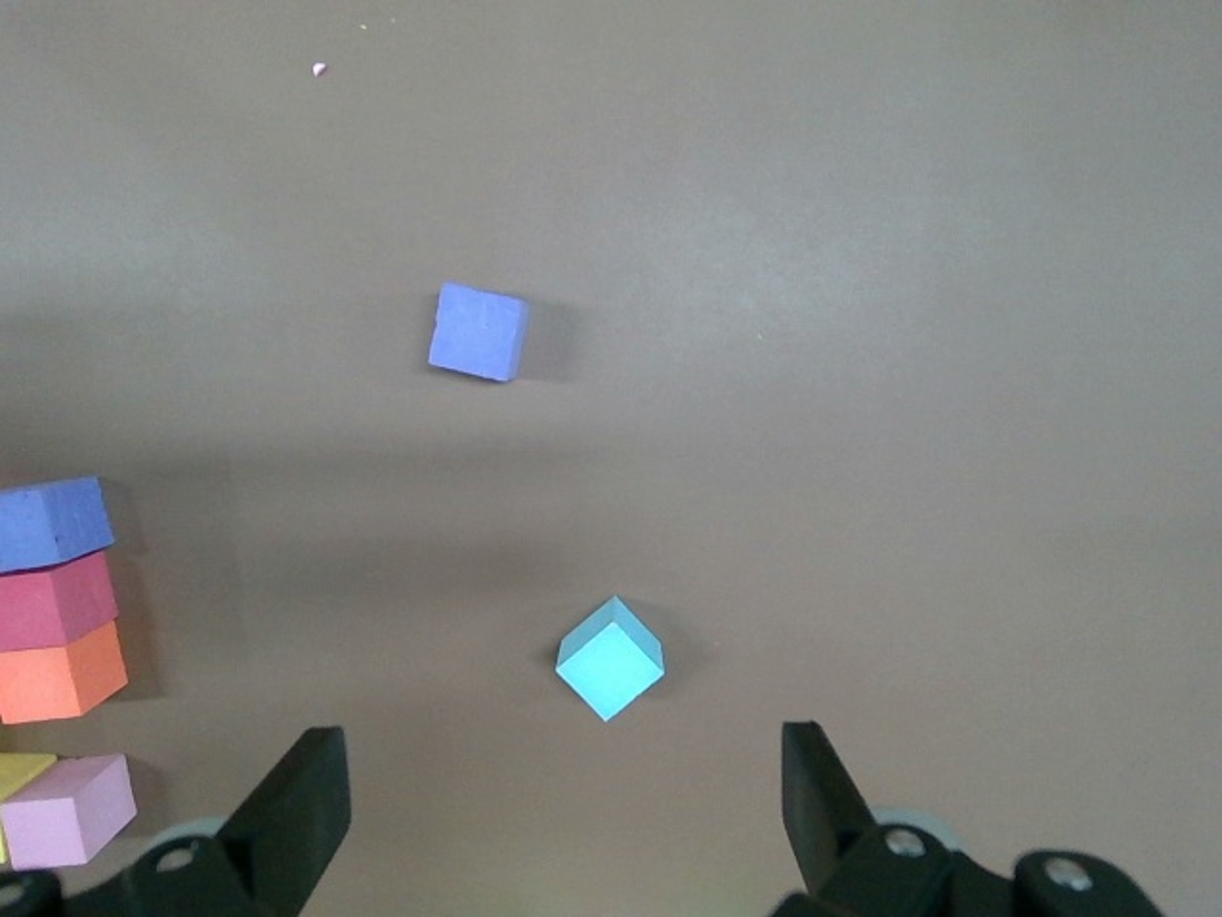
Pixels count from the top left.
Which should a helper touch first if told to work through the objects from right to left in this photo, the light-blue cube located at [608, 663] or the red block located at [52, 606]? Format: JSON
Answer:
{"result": "the light-blue cube"}
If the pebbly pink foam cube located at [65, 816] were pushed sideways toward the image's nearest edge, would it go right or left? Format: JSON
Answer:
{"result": "left"}
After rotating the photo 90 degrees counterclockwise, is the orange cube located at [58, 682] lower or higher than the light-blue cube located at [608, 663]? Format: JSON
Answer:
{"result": "lower"}
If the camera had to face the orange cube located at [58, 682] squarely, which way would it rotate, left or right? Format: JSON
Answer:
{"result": "left"}
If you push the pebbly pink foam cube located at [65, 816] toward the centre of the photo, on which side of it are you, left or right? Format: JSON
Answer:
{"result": "left"}
